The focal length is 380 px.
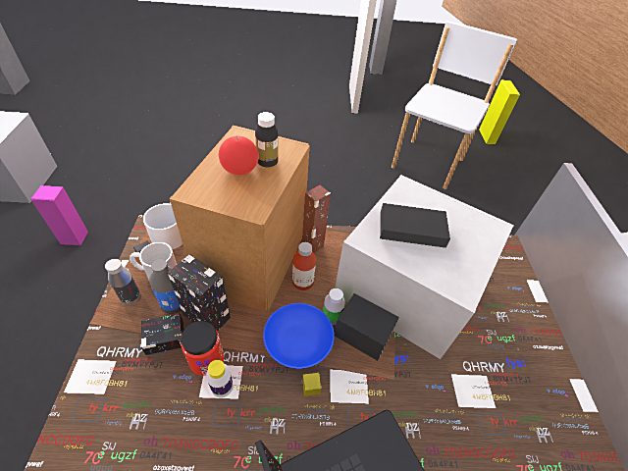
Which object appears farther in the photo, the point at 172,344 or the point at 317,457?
the point at 172,344

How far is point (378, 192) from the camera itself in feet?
8.218

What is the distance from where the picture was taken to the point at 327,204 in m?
0.899

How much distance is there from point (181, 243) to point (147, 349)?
299mm

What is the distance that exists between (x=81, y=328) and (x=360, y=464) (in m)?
1.569

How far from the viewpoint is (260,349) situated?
2.687 feet

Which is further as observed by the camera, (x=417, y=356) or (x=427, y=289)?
(x=417, y=356)

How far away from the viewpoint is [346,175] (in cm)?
260.5

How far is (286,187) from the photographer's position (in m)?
0.736

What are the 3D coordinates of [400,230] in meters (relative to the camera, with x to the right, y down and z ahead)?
(0.175, -0.011, 0.770)

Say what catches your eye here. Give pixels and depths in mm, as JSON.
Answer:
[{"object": "bottle", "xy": [266, 140], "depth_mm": 721}, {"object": "box", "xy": [365, 326], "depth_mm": 790}]

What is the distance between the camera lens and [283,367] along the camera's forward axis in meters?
0.798

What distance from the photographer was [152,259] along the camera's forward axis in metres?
0.905

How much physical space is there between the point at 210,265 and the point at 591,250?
0.816 m

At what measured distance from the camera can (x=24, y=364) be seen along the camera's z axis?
5.328ft

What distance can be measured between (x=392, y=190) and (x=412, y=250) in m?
0.181

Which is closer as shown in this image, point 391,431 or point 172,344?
point 391,431

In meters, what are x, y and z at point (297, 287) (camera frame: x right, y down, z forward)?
(-0.039, 0.124, 0.920)
